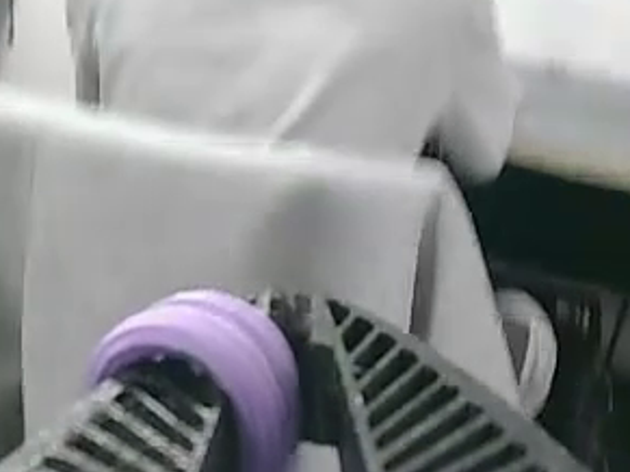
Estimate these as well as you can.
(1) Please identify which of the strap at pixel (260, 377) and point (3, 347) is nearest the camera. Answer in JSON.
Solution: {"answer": "strap at pixel (260, 377)"}
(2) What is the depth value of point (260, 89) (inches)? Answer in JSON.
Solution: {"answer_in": 34.7}
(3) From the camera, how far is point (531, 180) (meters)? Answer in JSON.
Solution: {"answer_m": 1.787}
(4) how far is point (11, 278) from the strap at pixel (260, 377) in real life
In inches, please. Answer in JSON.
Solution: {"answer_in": 24.9}
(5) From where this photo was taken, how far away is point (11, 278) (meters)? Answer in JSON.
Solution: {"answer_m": 0.720}
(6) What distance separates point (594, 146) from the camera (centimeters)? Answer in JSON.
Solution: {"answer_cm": 156.2}
